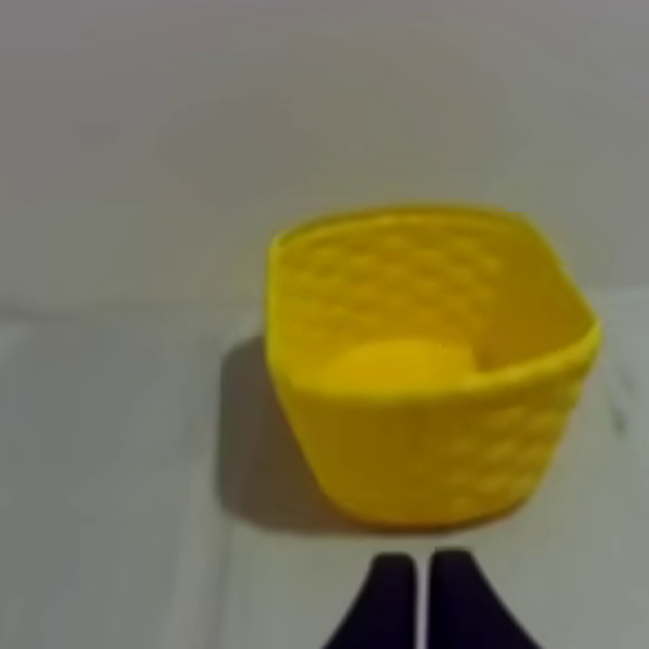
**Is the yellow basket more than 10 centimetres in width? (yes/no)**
yes

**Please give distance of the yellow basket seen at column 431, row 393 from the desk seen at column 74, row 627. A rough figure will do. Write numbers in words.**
twenty-four centimetres

